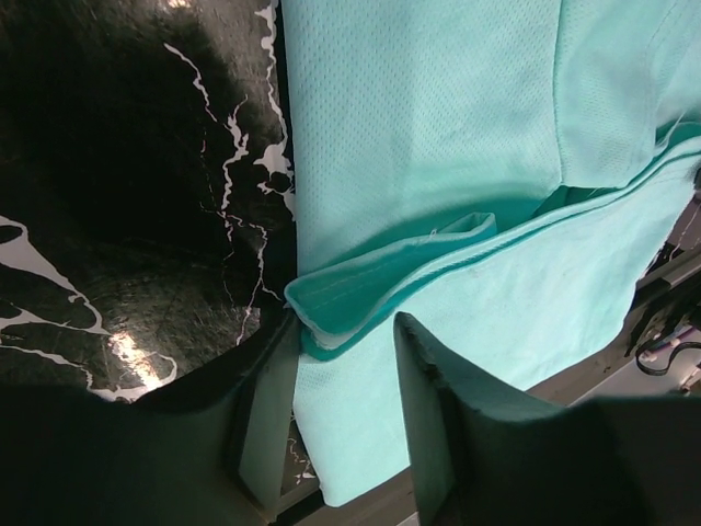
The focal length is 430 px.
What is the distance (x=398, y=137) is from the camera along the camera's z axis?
0.421 ft

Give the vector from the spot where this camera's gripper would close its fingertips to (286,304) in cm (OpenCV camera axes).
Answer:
(-2.2, -0.6, 0.4)

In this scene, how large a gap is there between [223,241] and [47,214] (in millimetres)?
44

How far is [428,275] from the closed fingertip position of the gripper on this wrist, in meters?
0.03

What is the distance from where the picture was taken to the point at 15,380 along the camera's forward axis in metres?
0.12

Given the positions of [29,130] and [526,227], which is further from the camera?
[526,227]

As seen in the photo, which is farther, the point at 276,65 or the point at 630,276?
the point at 630,276

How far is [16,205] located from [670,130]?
0.833ft

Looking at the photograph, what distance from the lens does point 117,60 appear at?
3.48 inches

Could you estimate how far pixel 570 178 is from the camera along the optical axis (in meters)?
0.17

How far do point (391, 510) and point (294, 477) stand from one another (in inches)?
5.82

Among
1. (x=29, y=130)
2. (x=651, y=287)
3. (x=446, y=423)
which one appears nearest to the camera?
(x=446, y=423)

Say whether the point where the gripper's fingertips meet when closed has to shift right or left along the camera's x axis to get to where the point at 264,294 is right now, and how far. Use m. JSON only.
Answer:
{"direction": "left", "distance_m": 0.028}

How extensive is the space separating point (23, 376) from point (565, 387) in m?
0.41

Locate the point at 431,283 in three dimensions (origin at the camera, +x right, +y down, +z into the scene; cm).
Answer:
(2.8, 0.6, 15.4)

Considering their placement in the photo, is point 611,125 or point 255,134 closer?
point 255,134

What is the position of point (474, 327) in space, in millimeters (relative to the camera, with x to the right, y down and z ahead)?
(61, 30, 211)

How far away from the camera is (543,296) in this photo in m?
0.23

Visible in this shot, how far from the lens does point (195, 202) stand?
0.12 meters

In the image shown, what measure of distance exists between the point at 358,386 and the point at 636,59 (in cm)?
17.0

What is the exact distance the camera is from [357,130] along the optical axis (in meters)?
0.12

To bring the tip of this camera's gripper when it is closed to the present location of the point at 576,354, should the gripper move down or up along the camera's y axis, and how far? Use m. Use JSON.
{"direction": "down", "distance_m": 0.043}

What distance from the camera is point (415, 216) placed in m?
0.15

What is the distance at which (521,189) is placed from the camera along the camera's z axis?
0.552 ft

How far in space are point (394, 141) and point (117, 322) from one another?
0.320ft

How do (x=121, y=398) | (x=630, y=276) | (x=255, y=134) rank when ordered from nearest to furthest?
(x=255, y=134)
(x=121, y=398)
(x=630, y=276)

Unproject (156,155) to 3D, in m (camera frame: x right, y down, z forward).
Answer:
(-0.048, -0.027, 0.103)
